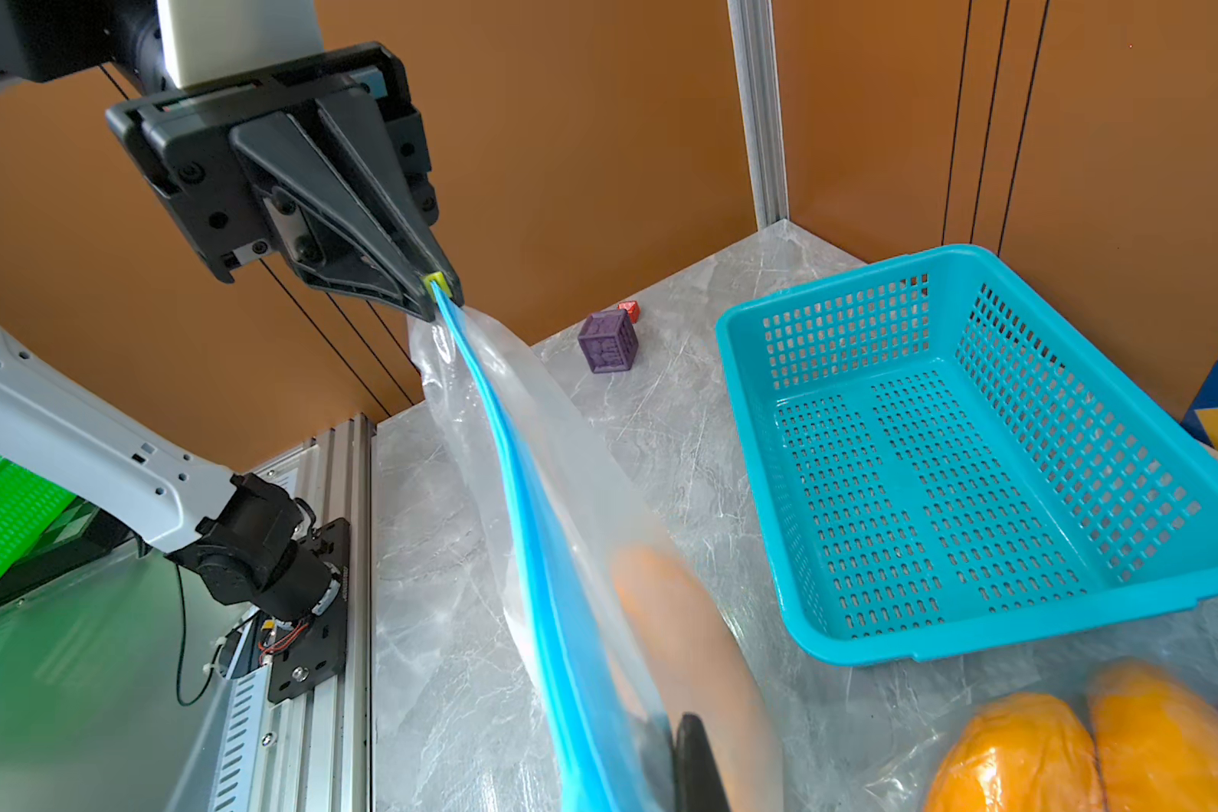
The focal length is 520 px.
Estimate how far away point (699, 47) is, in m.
0.704
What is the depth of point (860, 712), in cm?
35.6
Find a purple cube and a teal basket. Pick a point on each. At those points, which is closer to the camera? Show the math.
Purple cube: at (607, 333), depth ≈ 65.0 cm
Teal basket: at (990, 502), depth ≈ 42.9 cm
Depths: 42.9 < 65.0
Closer: teal basket
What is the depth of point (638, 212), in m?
0.791
